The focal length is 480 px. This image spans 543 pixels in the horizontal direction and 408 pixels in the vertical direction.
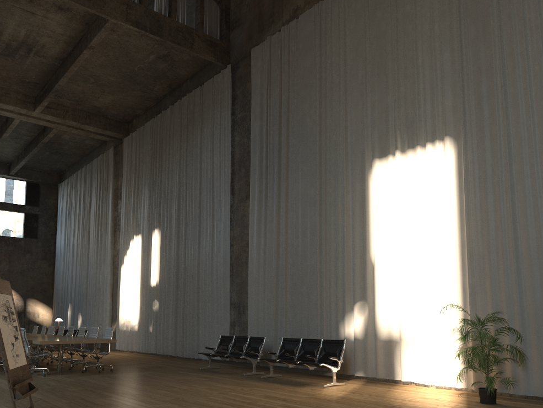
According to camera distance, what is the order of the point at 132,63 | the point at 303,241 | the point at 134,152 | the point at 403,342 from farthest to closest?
the point at 134,152, the point at 132,63, the point at 303,241, the point at 403,342

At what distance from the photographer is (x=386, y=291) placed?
924cm

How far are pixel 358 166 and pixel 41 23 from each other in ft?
32.8

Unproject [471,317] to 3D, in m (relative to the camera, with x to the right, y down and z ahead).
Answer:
(3.29, 1.85, 7.75)

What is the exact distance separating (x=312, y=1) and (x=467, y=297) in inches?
328

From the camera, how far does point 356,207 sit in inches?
400

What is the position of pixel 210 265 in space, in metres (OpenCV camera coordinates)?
(-1.78, 1.79, 14.06)

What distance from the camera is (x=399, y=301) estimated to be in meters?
8.86

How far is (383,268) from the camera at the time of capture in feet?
30.8

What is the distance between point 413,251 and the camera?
29.3 feet

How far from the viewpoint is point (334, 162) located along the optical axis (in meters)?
11.0

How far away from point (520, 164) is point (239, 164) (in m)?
7.96

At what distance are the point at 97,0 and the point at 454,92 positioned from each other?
9055mm

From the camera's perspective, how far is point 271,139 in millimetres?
12811

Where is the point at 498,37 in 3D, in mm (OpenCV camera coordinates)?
(3740, -2702, 8394)

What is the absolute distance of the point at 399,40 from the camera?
10119 mm

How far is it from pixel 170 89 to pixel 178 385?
12064 millimetres

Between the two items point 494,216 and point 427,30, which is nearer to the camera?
point 494,216

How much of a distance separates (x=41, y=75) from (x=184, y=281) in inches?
335

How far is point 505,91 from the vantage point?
8.16 m

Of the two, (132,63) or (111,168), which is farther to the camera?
(111,168)

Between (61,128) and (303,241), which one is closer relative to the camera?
(303,241)

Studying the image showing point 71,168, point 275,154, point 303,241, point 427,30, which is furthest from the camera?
point 71,168
